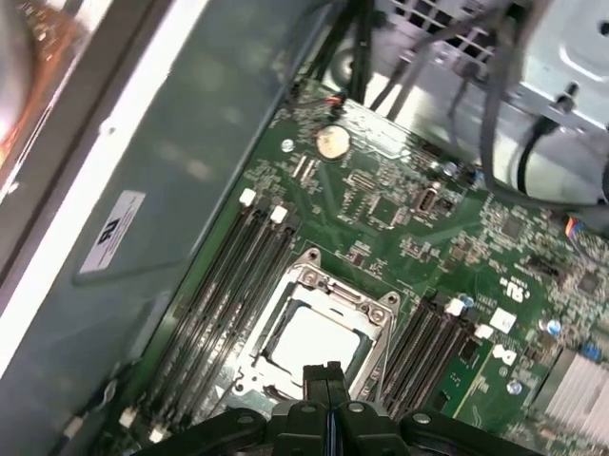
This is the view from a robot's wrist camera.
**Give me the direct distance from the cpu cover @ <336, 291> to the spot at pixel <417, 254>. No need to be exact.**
6 cm

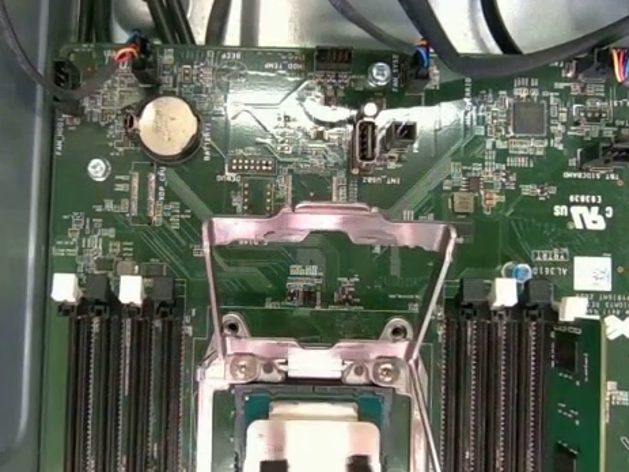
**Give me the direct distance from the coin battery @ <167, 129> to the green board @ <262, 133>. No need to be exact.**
3 cm

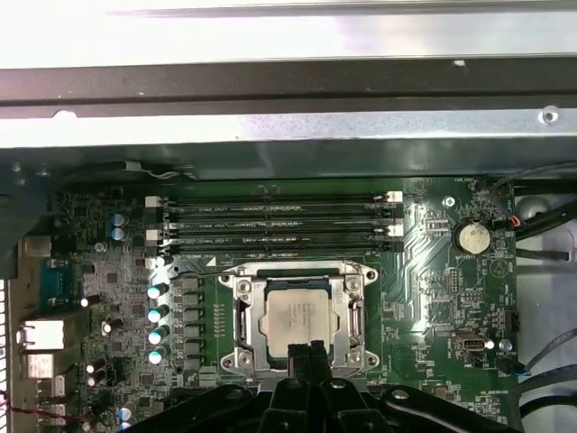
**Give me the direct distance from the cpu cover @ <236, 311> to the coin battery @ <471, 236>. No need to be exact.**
16 cm

